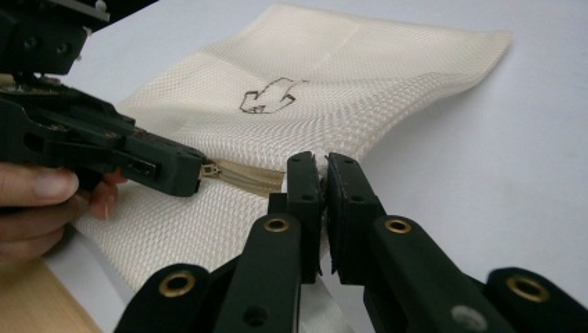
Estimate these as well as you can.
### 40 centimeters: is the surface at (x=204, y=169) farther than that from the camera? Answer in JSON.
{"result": false}

